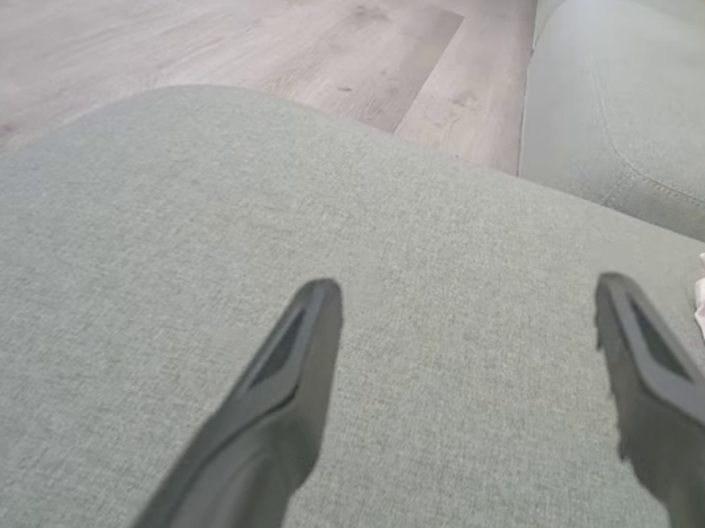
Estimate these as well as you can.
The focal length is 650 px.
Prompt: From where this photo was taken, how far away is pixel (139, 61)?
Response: I'd say 1.314 m.

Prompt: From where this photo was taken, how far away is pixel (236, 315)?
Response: I'd say 0.275 m.

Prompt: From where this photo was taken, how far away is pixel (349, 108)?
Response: I'd say 1.383 m.

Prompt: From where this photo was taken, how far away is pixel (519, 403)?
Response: I'd say 0.260 m.

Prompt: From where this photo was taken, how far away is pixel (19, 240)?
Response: I'd say 0.298 m.

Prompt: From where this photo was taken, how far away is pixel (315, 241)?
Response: I'd say 0.327 m.

